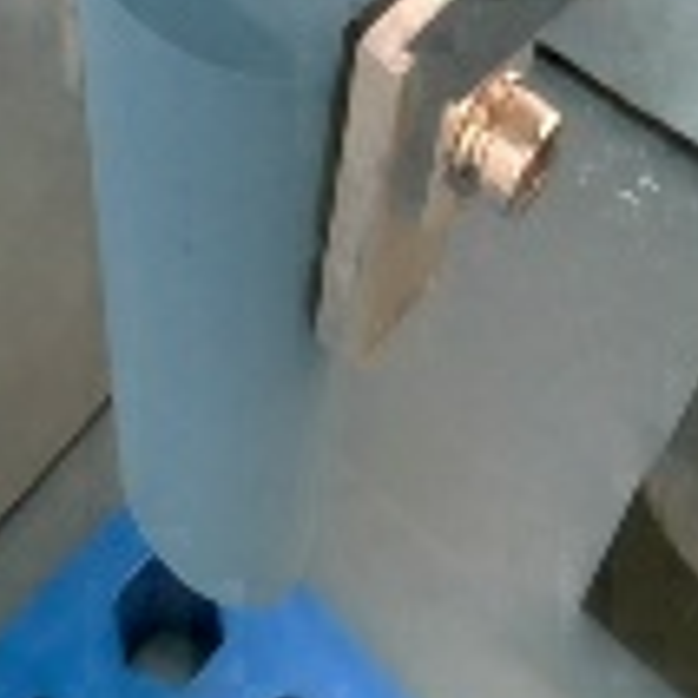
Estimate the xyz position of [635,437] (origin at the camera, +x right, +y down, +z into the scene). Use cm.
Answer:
(13.3, 3.2, 51.5)

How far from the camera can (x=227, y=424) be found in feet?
0.52

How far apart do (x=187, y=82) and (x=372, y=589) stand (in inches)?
14.15

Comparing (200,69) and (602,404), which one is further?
(602,404)

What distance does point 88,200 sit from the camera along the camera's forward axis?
472 mm

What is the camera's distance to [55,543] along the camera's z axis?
449 millimetres

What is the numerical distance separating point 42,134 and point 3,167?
23 millimetres

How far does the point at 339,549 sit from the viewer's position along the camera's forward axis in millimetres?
467

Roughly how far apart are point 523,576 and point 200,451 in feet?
1.09

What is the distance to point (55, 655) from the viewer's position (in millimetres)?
374

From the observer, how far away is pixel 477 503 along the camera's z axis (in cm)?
48.7

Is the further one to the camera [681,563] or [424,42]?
[681,563]

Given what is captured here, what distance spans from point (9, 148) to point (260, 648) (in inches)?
7.93

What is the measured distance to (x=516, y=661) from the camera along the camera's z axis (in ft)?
1.48

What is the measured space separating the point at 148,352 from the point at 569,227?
17.70 inches

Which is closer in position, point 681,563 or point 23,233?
point 681,563

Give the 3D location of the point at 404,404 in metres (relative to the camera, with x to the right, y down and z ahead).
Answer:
(0.025, 0.020, 0.509)

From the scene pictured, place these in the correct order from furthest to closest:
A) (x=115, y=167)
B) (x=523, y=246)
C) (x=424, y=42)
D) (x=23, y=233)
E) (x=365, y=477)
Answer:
1. (x=523, y=246)
2. (x=365, y=477)
3. (x=23, y=233)
4. (x=115, y=167)
5. (x=424, y=42)

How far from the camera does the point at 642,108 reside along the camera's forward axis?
61.4cm

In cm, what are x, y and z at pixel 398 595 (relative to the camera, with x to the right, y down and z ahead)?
(2.0, 8.1, 45.9)

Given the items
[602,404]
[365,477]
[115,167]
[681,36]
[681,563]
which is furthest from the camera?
[681,36]

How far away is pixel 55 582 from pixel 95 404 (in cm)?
10.2

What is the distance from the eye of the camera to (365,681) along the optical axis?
1.263 ft
